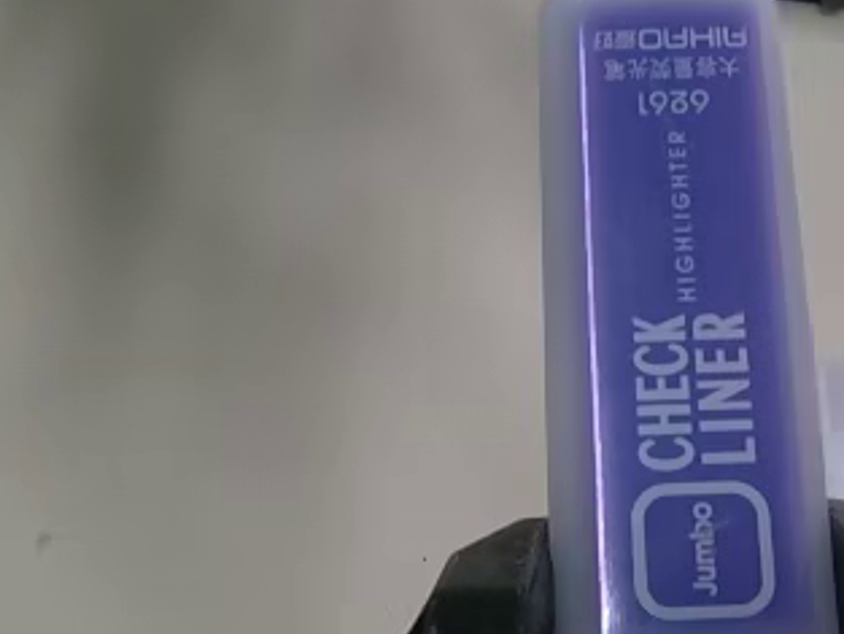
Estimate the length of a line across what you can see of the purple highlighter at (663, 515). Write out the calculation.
Physical size ≈ 2.3 cm
Endpoints: (551, 519), (823, 510)
Apparent size = √((823 − 551)² + (519 − 510)²) = 272 px
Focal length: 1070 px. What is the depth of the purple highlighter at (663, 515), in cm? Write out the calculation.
Distance from the camera = focal length × physical size / apparent size = 1070 × 2.3 / 272 = 9.0 cm
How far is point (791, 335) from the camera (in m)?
0.095
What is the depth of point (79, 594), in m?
0.153
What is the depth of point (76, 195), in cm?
18.6
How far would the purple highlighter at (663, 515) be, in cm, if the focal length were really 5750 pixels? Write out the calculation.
Distance from the camera = focal length × physical size / apparent size = 5750 × 2.3 / 272 = 48.6 cm
